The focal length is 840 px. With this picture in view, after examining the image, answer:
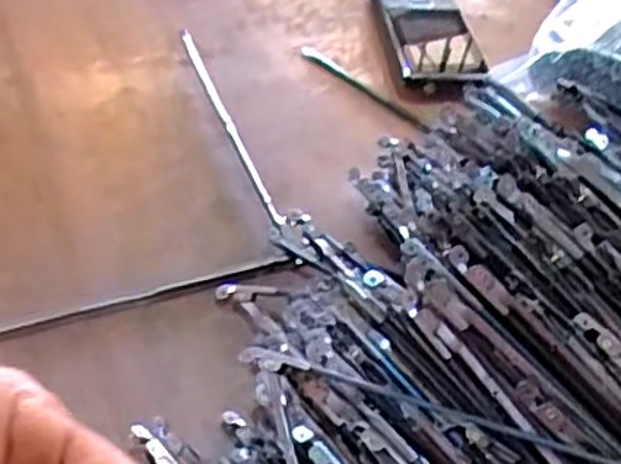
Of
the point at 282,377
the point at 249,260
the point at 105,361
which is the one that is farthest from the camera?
the point at 249,260

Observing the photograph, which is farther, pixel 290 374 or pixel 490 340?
pixel 290 374

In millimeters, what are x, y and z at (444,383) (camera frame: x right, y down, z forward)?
(45, 51, 284)

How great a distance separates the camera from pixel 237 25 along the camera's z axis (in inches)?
20.18

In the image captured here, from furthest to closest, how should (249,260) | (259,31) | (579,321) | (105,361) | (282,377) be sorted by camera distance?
1. (259,31)
2. (249,260)
3. (105,361)
4. (282,377)
5. (579,321)

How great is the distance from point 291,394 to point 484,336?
7.5cm

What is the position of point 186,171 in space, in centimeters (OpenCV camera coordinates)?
(-6.2, -3.0, 42.0)

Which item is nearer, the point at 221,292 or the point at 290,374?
the point at 290,374

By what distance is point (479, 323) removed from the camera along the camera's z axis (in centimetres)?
27.5

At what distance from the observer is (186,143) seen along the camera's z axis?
437 mm

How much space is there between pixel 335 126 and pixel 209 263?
123 millimetres

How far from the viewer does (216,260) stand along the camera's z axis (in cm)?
38.5

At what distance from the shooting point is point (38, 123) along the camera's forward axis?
433 millimetres

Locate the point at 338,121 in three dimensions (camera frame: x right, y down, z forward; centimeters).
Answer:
(1.5, -6.1, 46.8)

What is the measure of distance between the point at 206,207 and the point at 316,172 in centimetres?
6.1

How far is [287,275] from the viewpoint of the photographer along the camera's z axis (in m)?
0.378

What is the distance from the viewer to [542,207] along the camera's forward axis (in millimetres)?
299

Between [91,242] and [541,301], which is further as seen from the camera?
[91,242]

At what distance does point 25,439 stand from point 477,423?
0.135 metres

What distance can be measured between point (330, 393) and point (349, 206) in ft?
0.481

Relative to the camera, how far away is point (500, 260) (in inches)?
11.00

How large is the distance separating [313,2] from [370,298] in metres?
0.305

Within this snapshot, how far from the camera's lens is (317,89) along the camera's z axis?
0.490 metres
